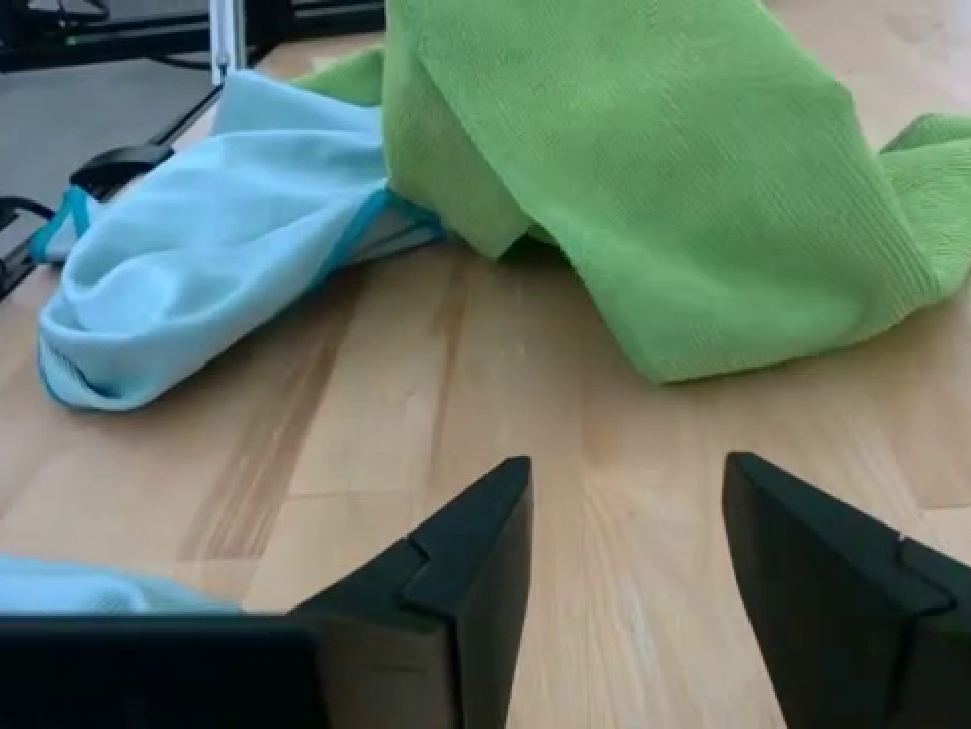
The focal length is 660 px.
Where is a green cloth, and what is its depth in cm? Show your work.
Position in the image: (634, 124)
Endpoints: (389, 34), (931, 303)
Apparent span = sqrt((931 - 389)**2 + (303 - 34)**2) = 605 px
Actual span ~ 20.6 cm
Depth = focal length * actual span / apparent span = 660 * 20.6 / 605 = 22.5 cm
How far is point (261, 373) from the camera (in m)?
0.253
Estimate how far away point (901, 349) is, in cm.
22.9
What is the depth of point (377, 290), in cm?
28.8
